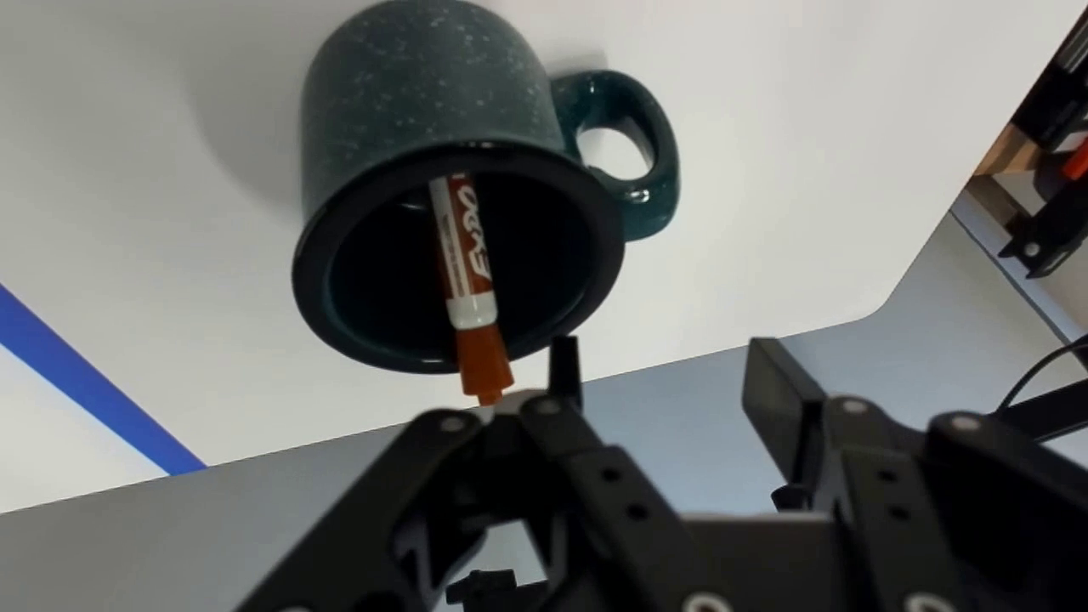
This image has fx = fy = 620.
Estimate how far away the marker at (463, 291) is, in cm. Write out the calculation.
Actual size ~ 1.6 cm
Edges: (446, 295), (492, 285)
Size in the image = sqrt((492 - 446)**2 + (295 - 285)**2) = 47 px
Distance = focal length * actual size / size in the image = 620 * 1.6 / 47 = 21.1 cm
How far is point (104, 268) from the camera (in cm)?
26.8
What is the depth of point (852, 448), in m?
0.106
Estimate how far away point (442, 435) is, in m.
0.113
